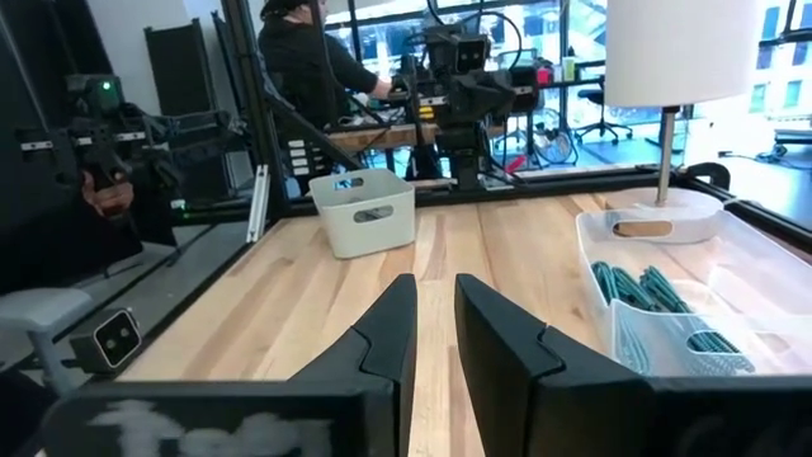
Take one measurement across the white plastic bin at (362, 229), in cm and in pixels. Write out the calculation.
Real size ≈ 12.8 cm
Edge pixels: (323, 220), (414, 201)
Size in the image = sqrt((414 - 323)^2 + (220 - 201)^2) = 93 px
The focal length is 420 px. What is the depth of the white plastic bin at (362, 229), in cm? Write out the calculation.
Depth = focal length * real size / size in the image = 420 * 12.8 / 93 = 57.8 cm
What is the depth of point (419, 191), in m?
0.805
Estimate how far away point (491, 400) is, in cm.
8.4
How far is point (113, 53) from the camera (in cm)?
327.1
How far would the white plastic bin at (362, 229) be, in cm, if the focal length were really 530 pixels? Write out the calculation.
Depth = focal length * real size / size in the image = 530 * 12.8 / 93 = 72.9 cm
